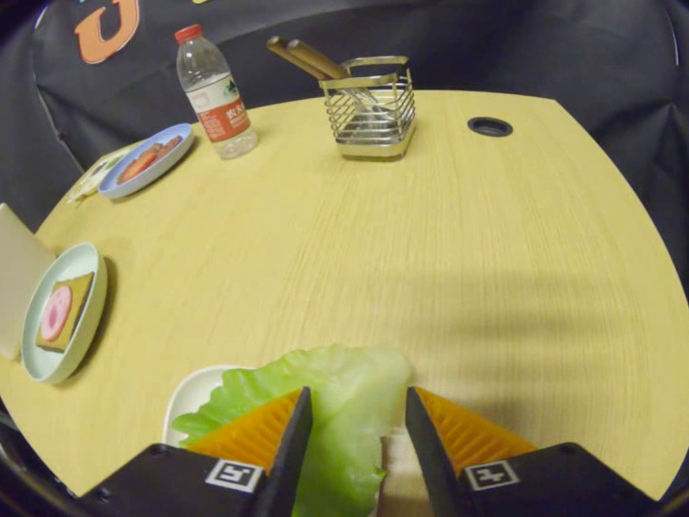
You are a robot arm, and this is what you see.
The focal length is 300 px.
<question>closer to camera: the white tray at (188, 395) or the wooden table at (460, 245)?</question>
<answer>The white tray.</answer>
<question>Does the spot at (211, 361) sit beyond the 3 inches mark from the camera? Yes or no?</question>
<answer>Yes.</answer>
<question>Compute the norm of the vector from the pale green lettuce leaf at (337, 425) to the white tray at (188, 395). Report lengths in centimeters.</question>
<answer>11.2 centimeters.</answer>
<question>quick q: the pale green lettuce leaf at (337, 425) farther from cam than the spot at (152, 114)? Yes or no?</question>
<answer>No.</answer>
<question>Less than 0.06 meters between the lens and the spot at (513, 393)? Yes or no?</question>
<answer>No.</answer>
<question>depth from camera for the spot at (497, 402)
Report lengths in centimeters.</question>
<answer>13.3 centimeters.</answer>
